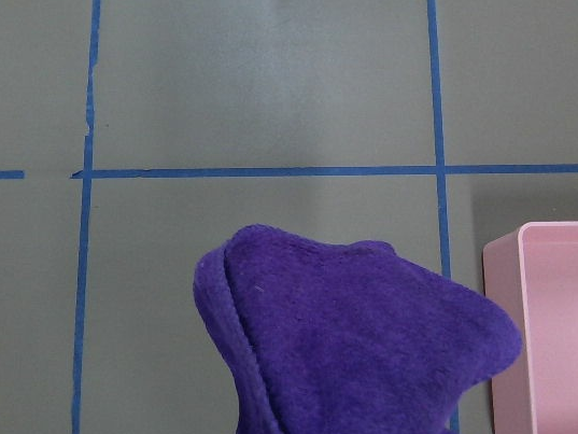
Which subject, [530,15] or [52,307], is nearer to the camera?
[52,307]

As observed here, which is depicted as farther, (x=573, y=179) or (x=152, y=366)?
(x=573, y=179)

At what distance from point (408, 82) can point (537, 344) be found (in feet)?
1.071

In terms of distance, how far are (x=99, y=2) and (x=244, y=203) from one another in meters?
0.302

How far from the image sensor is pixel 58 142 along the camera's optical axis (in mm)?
568

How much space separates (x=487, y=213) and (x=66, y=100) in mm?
503

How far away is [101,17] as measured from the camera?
592 millimetres

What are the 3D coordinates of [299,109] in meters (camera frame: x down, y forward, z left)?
(-0.126, 0.583, -0.012)

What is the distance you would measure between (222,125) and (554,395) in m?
0.471

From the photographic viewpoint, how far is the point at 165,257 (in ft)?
1.815

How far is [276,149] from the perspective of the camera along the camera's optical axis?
575 mm

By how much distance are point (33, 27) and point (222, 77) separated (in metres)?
0.235

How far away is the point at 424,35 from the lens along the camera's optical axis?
23.68 inches

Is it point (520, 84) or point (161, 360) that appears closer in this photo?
point (161, 360)

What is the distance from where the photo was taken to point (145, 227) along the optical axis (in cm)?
55.7

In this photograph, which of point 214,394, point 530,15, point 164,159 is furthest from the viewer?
point 530,15

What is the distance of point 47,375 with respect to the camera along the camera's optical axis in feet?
1.744

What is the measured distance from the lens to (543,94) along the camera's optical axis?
0.595 m

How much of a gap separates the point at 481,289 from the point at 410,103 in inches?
8.90

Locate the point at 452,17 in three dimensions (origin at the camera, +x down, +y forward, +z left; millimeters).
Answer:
(-239, 606, -196)

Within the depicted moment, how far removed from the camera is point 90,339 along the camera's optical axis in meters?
0.538

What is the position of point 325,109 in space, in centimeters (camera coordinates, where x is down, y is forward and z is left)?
(-12.6, 58.4, -4.3)

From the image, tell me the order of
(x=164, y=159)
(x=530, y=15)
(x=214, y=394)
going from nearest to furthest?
(x=214, y=394) < (x=164, y=159) < (x=530, y=15)
